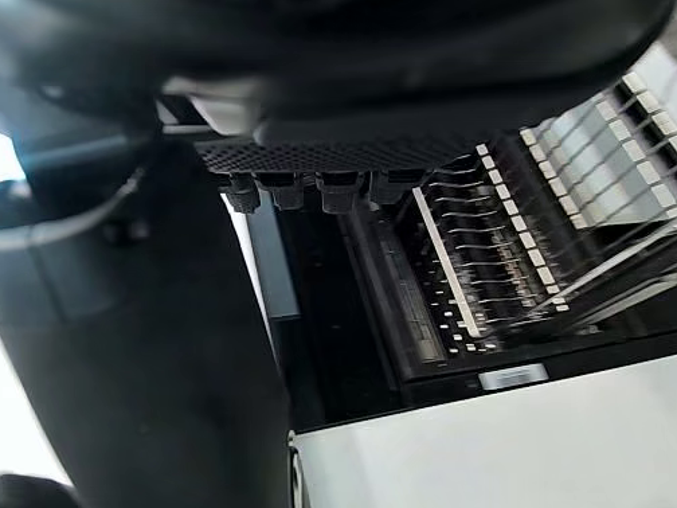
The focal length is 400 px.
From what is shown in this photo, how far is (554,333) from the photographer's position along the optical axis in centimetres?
38.6

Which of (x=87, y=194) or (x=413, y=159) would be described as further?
(x=413, y=159)

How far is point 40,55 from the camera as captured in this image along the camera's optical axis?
0.04 m

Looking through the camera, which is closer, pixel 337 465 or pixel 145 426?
pixel 145 426

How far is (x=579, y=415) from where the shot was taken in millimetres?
352

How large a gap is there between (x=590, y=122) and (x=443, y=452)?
1.493 feet

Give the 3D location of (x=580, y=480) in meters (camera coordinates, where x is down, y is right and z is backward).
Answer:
(0.180, 0.192, -0.323)

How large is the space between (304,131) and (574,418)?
1.269 ft

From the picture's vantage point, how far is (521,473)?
316 mm

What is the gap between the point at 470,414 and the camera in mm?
331

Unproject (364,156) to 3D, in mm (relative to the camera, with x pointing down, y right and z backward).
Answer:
(-20, 5, -86)

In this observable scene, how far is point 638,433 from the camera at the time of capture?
0.35 meters

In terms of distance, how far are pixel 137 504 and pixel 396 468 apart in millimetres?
283

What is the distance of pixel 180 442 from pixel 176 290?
2.2 cm

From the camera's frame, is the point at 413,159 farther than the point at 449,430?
No

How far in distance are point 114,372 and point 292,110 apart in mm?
41

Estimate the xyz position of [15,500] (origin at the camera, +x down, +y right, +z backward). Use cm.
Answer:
(11.7, -15.4, -17.4)

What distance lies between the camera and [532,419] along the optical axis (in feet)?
1.12

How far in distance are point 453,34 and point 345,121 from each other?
0.02 metres

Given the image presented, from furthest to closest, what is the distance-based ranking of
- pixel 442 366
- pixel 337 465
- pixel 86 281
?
pixel 442 366 → pixel 337 465 → pixel 86 281

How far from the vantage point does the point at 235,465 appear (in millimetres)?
59

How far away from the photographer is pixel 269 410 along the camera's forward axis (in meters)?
0.07

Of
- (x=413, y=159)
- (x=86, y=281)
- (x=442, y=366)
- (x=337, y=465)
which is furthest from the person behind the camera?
(x=442, y=366)
